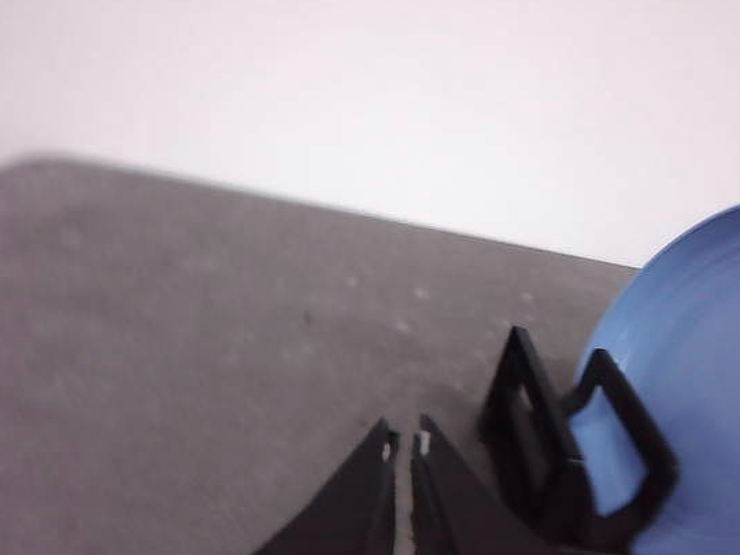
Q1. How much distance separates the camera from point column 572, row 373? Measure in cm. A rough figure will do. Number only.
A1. 49

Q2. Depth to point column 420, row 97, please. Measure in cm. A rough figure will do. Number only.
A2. 68

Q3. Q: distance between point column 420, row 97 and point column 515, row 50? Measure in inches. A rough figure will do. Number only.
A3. 4

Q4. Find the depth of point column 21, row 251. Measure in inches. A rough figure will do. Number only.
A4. 19

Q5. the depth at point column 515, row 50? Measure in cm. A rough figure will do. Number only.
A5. 65

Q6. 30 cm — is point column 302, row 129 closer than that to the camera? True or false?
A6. False.

